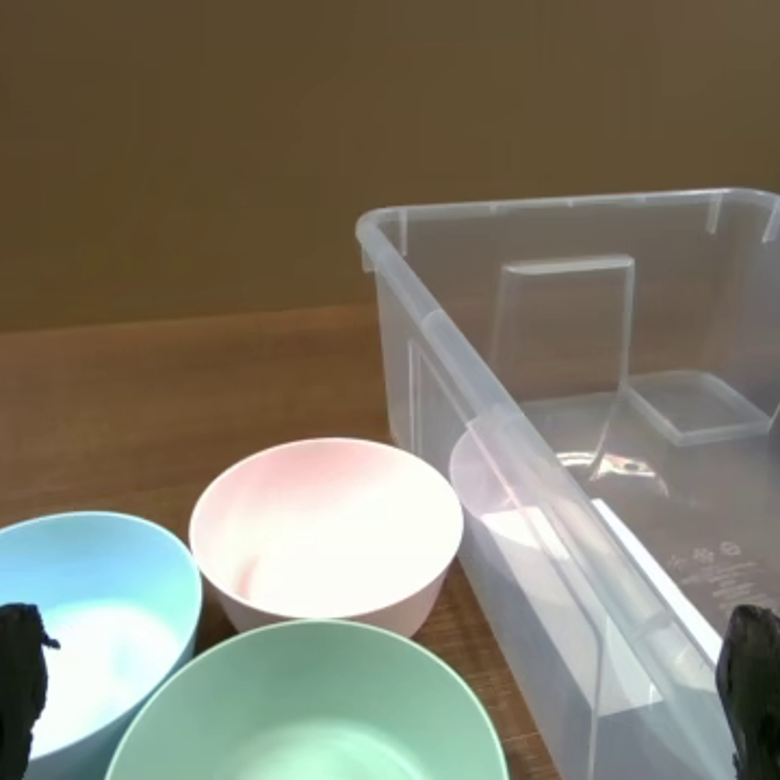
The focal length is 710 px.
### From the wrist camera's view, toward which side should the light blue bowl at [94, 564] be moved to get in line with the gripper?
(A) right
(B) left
(A)

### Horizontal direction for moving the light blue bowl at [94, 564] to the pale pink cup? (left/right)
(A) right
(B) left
(A)

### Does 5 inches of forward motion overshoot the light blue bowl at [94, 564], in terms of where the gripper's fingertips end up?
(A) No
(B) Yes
(A)

